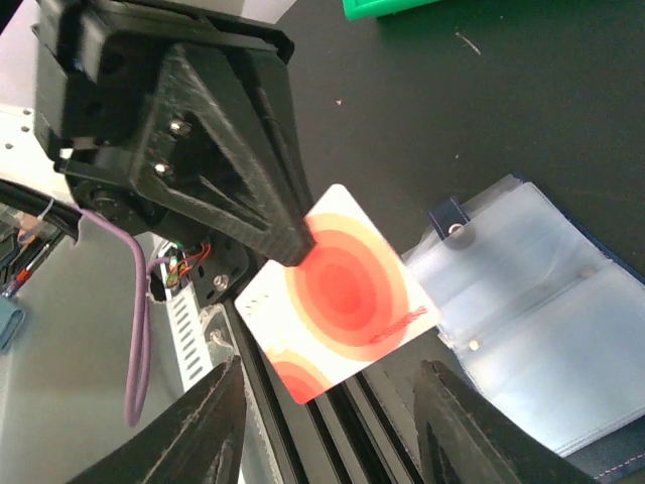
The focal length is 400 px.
(1) how far ahead of the gripper tips is the pale pink credit card along its axis
Solution: 4.9 cm
